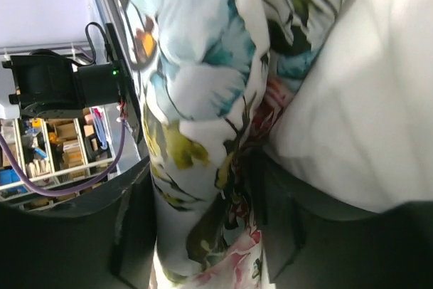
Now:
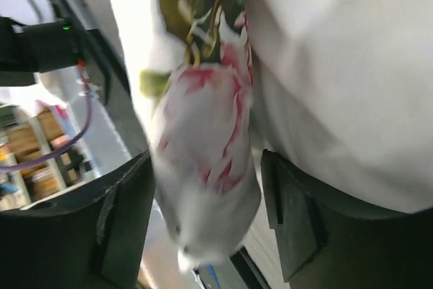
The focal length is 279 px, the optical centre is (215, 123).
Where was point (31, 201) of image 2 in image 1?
[57, 169]
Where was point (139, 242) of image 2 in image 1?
on the gripper
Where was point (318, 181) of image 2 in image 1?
on the gripper
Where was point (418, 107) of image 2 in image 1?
out of view
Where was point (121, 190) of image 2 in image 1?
on the gripper
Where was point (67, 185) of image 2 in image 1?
[89, 160]
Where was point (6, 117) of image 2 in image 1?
hidden
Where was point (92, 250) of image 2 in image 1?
on the gripper
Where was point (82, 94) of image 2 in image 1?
[121, 122]
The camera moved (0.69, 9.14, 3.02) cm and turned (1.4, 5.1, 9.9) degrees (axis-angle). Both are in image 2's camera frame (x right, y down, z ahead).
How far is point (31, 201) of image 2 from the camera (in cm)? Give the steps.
Same point in image 1: (57, 169)
Lens distortion: small
Corrected for the turn = (57, 169) rotated by (-1.4, -5.1, -9.9) degrees = (33, 209)
Shift in y = 209 - 201 = 8 px, too small to triangulate
Depth by eye ≈ 307.3 cm
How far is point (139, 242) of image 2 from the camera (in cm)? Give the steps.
Same point in image 1: it moves with the camera, so can't triangulate
Depth by eye ≈ 11.8 cm
